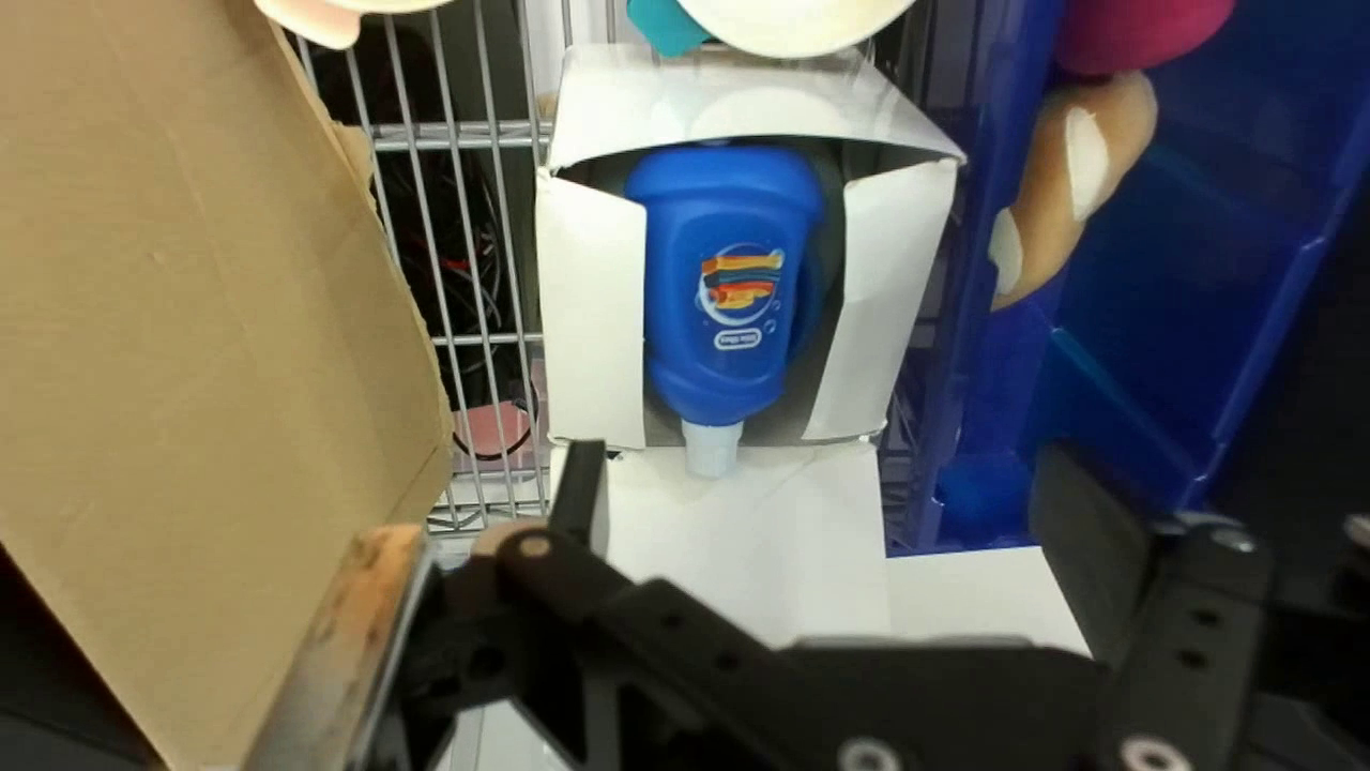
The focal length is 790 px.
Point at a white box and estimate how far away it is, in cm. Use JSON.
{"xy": [590, 311], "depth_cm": 28.5}
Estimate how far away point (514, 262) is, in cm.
43.3
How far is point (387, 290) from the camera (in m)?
0.409
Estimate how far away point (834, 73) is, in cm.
32.5
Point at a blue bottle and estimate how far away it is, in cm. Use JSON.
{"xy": [729, 245], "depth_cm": 26.6}
